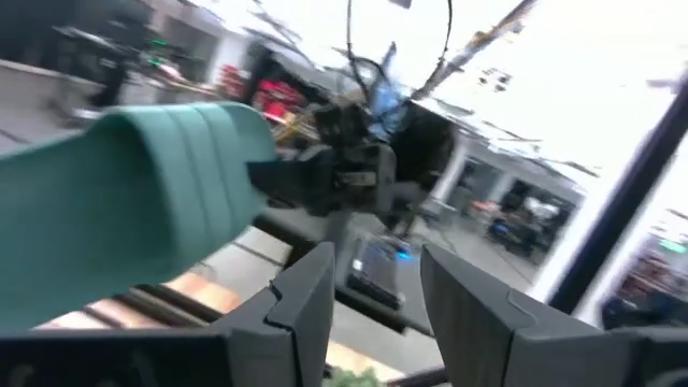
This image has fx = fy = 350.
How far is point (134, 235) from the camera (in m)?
0.222
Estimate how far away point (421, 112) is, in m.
0.366
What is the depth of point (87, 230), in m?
0.208
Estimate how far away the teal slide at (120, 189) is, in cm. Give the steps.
Real size ≈ 10.8 cm
Edge pixels: (97, 120), (153, 283)
Size in pixels = √((153 - 97)² + (283 - 120)²) = 172 px
Depth = focal length · real size / size in pixels = 350 · 10.8 / 172 = 22.0 cm
